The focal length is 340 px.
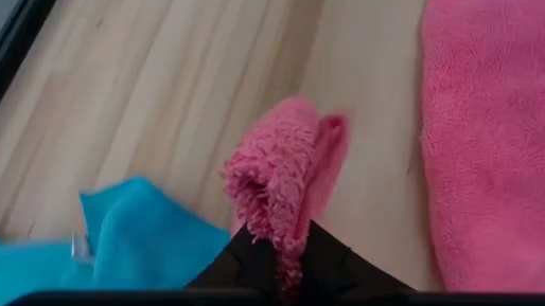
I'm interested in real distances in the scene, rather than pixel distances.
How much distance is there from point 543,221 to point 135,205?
0.825 feet

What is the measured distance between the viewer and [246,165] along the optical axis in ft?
0.309

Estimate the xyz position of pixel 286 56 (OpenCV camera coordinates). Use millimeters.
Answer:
(12, -82, 299)

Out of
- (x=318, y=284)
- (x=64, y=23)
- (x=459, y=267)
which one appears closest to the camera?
(x=318, y=284)

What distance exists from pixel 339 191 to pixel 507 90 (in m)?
0.122

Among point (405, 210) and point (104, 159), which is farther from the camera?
point (104, 159)

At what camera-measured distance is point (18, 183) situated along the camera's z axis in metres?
0.272

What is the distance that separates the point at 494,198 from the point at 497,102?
0.202ft

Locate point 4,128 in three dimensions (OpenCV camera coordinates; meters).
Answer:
(-0.241, -0.022, 0.293)

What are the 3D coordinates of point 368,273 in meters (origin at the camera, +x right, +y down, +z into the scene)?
(0.018, 0.023, 0.065)

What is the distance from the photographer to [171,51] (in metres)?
0.311

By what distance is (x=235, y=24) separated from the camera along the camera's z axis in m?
0.316

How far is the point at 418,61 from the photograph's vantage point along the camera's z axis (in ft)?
0.938

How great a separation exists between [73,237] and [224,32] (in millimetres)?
212

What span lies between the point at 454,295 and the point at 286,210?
53mm

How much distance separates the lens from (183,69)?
11.90 inches

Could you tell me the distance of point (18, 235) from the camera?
255 millimetres

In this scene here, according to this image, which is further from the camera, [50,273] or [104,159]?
[104,159]

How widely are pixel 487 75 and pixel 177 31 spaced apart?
25.3 centimetres

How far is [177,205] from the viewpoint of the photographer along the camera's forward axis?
232 millimetres

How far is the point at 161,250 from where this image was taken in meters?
0.220

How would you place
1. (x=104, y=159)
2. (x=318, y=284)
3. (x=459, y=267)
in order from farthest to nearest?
1. (x=104, y=159)
2. (x=459, y=267)
3. (x=318, y=284)
